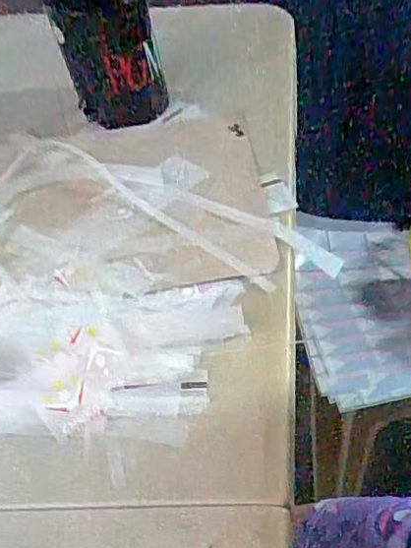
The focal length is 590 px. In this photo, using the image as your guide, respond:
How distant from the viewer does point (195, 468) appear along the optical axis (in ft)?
1.100

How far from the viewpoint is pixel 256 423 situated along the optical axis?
35.2 centimetres

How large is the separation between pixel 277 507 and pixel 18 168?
0.389m

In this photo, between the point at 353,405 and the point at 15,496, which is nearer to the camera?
the point at 15,496

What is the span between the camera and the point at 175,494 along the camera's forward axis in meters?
0.326

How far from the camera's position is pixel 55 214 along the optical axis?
52.9cm

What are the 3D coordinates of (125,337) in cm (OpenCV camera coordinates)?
(-5.0, 4.4, 39.6)

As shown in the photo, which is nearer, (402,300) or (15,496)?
(15,496)

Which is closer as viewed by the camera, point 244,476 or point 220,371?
point 244,476

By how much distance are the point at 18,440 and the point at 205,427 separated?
117 mm

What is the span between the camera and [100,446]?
14.13 inches

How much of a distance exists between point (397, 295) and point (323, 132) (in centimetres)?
28.0

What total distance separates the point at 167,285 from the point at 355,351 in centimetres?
40.8

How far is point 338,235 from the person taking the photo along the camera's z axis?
3.125 feet

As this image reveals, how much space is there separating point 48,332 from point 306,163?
463 mm

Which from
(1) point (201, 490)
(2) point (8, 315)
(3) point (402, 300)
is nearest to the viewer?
(1) point (201, 490)

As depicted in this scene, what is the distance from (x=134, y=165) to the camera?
0.545 metres

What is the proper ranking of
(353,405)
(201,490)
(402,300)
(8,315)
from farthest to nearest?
1. (402,300)
2. (353,405)
3. (8,315)
4. (201,490)

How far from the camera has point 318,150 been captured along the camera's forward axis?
759mm

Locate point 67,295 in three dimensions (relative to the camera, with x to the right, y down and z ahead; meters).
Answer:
(-0.097, 0.020, 0.454)

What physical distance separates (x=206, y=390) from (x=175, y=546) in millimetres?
105

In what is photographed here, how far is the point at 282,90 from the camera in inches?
26.70

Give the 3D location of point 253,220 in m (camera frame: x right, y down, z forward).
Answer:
(0.040, -0.038, 0.486)
